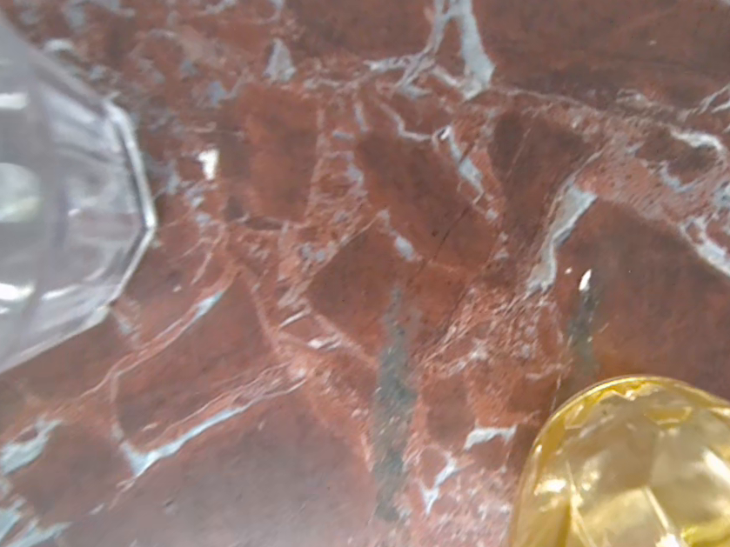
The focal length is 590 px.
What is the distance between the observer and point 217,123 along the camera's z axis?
16.1 cm

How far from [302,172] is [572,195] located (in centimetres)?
7.2

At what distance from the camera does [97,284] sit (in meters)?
0.162

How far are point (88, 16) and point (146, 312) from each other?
0.067 metres

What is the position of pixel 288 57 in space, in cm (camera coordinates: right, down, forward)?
(-1.7, -4.9, 15.9)

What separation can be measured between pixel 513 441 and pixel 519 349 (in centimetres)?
2.5

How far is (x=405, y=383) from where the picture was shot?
16.1 cm

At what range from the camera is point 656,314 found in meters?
0.156

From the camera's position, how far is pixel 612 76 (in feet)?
0.507

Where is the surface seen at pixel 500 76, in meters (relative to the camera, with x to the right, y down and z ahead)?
(0.037, -0.048, 0.156)

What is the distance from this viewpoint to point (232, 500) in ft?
0.542

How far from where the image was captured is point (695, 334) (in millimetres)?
156

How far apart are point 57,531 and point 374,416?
0.086m

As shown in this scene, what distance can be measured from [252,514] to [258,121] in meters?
0.097

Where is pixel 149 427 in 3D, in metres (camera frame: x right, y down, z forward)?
(-0.054, 0.039, 0.165)

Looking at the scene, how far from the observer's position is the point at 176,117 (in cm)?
16.2

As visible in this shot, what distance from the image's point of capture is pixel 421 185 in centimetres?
15.9

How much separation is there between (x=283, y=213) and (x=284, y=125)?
2.1 centimetres
